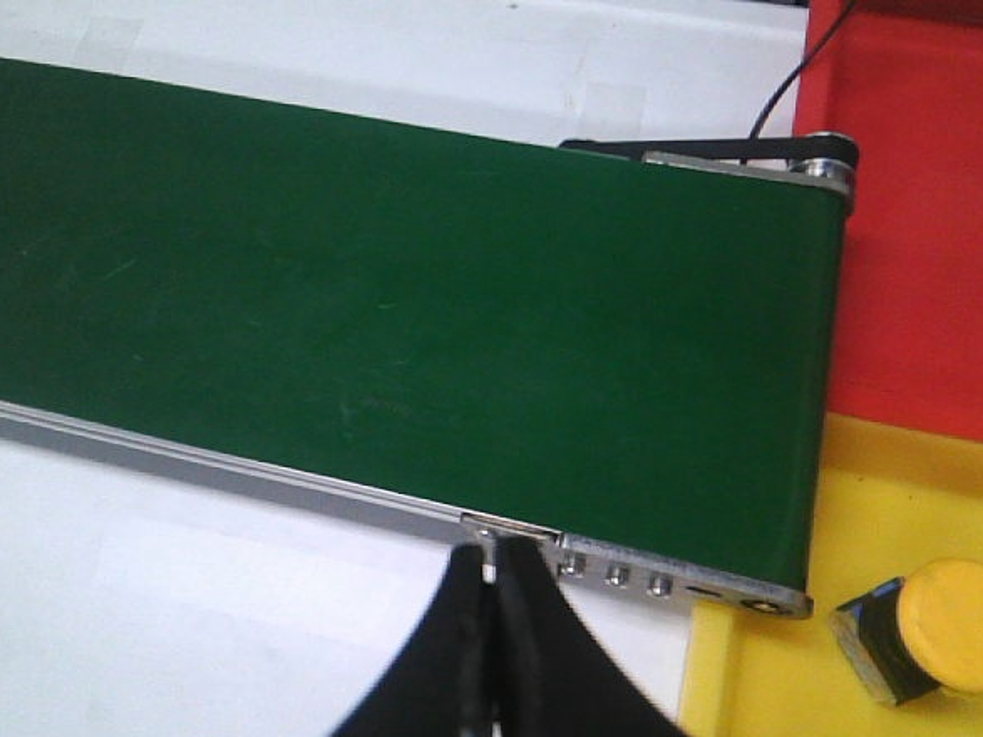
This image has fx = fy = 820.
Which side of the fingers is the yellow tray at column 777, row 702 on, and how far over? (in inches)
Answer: 4.1 inches right, more or less.
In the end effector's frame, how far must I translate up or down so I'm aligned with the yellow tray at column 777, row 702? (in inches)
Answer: Go 5.8 inches down.
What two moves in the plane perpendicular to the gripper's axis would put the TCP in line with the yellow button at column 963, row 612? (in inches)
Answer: It's 5.3 inches right and 3.0 inches down.
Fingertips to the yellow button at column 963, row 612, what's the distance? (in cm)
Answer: I estimate 19.0 centimeters.
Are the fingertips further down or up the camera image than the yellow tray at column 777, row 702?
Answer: In the camera image, the fingertips appear further up.
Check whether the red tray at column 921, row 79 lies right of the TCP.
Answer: yes
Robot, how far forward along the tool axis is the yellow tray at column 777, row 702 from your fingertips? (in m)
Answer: Around 0.149 meters forward.
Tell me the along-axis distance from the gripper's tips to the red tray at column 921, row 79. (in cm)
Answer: Roughly 33.9 centimeters.
